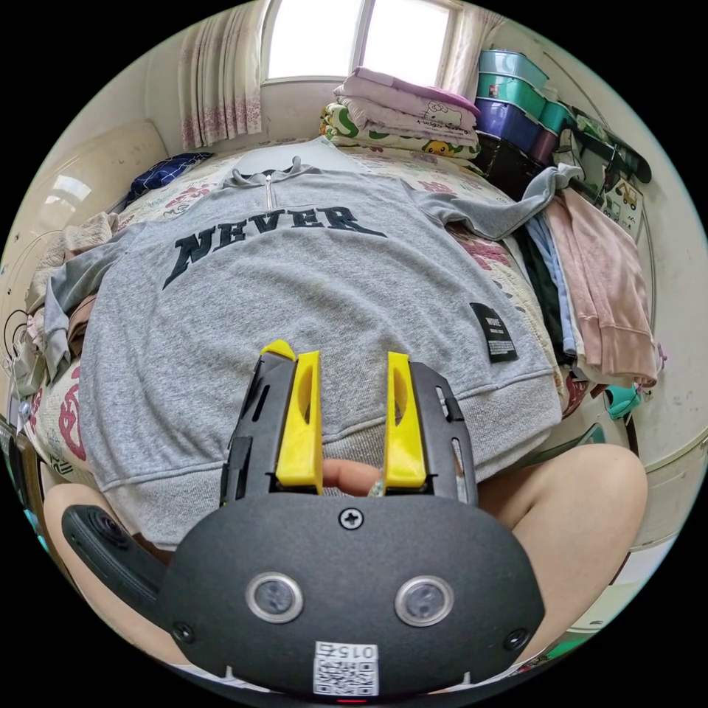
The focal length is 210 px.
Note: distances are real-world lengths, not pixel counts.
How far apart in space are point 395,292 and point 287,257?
17.8cm

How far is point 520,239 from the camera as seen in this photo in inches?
15.37

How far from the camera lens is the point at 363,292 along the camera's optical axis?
27.2cm

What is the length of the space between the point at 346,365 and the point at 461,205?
0.668 metres

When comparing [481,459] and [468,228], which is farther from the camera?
[468,228]

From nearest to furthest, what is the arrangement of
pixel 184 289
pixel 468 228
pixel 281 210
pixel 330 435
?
pixel 330 435 < pixel 184 289 < pixel 281 210 < pixel 468 228

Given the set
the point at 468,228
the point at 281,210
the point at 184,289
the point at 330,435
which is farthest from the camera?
the point at 468,228

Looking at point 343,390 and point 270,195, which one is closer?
point 343,390

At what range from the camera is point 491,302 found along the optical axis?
11.68 inches

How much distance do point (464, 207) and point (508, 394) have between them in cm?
60.9

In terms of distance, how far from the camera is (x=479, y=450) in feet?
0.602

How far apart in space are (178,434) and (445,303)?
0.377m

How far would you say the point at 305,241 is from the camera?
12.21 inches

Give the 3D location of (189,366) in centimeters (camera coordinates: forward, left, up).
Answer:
(20.1, 19.6, -0.7)

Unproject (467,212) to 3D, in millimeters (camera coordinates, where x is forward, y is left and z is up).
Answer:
(489, -352, 457)

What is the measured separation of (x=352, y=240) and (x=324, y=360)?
228 millimetres

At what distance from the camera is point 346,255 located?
305mm

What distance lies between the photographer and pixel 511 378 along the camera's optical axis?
0.744ft

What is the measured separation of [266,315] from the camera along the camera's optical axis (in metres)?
0.242

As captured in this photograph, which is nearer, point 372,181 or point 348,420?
point 348,420

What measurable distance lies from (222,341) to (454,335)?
0.968 feet

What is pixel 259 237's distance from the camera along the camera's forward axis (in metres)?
0.308

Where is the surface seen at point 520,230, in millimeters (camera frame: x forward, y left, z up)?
(386, -453, 353)
